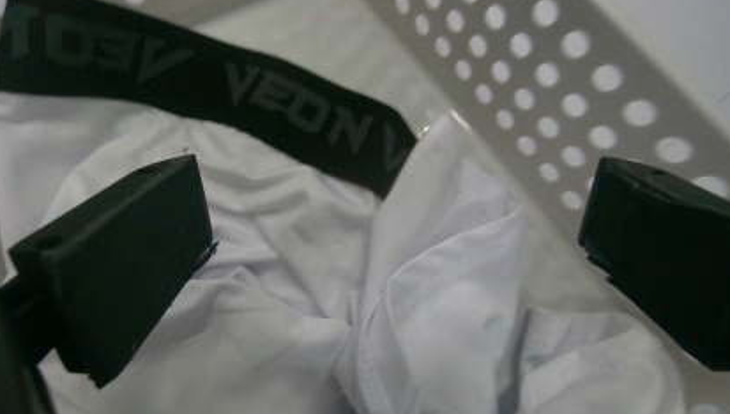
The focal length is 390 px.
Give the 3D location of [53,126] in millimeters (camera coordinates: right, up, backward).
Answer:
(-113, 29, -138)

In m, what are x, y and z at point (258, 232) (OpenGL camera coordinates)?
(-0.039, -0.009, -0.140)

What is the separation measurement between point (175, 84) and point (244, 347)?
0.110 meters

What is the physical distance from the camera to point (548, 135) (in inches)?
6.06

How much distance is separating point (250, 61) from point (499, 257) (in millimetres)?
128

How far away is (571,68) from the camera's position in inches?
5.15

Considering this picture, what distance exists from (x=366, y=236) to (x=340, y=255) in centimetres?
1.2

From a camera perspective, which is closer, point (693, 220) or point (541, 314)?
point (693, 220)

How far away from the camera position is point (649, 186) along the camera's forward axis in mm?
71

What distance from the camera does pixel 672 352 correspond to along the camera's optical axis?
0.156m

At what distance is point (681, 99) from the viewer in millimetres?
109

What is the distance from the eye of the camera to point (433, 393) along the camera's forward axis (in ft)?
0.434

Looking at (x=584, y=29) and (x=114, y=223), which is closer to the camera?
(x=114, y=223)

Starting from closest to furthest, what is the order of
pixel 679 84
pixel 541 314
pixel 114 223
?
pixel 114 223, pixel 679 84, pixel 541 314

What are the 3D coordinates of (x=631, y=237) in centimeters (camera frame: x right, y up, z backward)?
(5.2, -0.6, -7.4)

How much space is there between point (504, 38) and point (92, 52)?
153 mm

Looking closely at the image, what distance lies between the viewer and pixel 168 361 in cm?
12.0

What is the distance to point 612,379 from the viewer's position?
0.137m

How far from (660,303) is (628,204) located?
1.9 cm

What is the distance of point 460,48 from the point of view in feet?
0.553

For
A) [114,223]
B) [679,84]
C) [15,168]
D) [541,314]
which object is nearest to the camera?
[114,223]

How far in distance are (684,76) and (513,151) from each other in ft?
0.460

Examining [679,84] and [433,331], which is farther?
[433,331]
